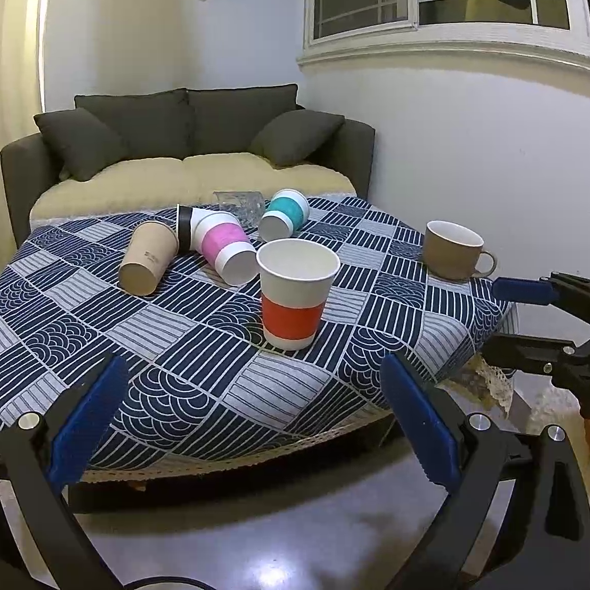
After mirroring the image horizontally, which of the two has the smaller x coordinate, the red-banded cup at pixel 298,270 or the brown cup at pixel 451,250? -> The brown cup
Which direction, as seen by the camera, would carry the brown cup at pixel 451,250 away from the red-banded cup at pixel 298,270 rather than toward it: right or left? -> Right
